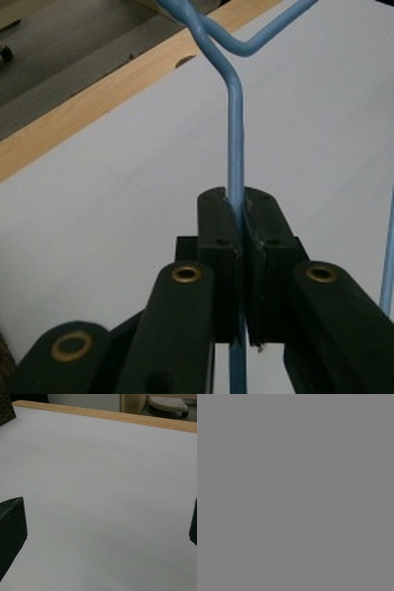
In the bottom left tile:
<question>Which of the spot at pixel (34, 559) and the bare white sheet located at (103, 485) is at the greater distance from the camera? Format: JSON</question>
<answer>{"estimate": "bare white sheet located at (103, 485)"}</answer>
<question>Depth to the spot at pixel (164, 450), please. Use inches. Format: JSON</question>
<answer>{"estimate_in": 13.1}</answer>
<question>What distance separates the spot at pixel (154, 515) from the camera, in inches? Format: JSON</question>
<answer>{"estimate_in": 9.2}</answer>
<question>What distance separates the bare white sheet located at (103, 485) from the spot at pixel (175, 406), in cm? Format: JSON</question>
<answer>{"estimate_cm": 165.0}</answer>
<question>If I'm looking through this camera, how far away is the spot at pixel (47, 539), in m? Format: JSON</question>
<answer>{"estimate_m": 0.220}</answer>
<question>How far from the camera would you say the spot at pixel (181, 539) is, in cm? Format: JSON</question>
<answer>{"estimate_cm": 20.6}</answer>
